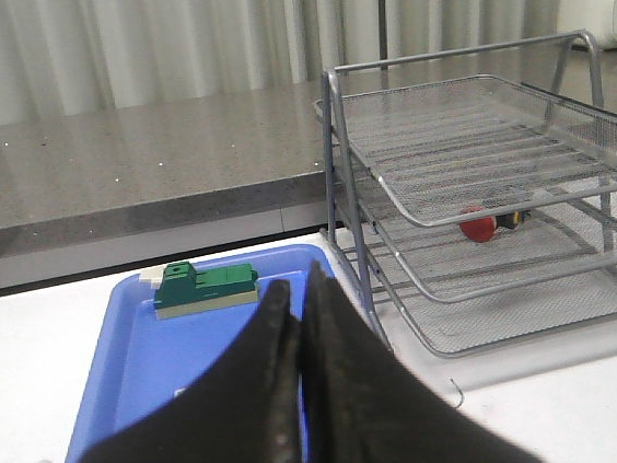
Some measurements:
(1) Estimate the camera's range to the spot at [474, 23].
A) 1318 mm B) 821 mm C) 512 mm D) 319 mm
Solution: A)
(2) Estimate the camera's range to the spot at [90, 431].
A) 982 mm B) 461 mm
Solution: B)
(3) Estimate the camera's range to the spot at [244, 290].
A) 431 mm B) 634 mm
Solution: B)
